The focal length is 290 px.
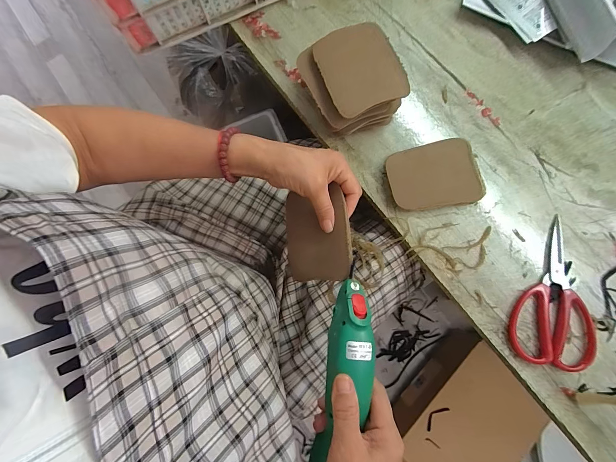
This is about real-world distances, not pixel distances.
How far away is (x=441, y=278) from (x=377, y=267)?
84mm

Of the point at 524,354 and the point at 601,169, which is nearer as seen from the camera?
the point at 524,354

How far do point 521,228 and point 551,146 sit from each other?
134 millimetres

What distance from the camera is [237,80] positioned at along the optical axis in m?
0.777

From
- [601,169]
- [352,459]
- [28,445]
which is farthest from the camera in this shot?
[601,169]

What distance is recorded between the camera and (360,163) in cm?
40.8

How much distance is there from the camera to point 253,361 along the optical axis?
0.825 feet

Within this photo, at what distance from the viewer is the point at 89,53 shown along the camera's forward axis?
3.783ft

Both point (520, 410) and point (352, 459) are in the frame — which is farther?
point (520, 410)

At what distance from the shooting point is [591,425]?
1.126 ft

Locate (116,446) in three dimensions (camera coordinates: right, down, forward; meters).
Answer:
(-0.101, 0.113, 0.150)

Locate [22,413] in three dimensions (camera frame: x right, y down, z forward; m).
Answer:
(-0.142, 0.091, 0.142)

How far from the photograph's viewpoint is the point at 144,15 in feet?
1.289

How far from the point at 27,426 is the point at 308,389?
307 millimetres

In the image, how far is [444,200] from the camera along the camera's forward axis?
382 millimetres

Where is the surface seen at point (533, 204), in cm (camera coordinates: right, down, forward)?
(31.2, -3.7, 39.6)

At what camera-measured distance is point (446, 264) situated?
38.1cm

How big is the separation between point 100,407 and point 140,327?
0.140 ft

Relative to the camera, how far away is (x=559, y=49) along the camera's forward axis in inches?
17.00

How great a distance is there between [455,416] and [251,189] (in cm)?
77.3

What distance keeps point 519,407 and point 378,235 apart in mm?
652

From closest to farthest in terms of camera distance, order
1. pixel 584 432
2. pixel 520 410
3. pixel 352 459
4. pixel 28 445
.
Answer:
pixel 28 445 → pixel 352 459 → pixel 584 432 → pixel 520 410

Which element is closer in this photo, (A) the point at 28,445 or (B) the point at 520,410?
(A) the point at 28,445
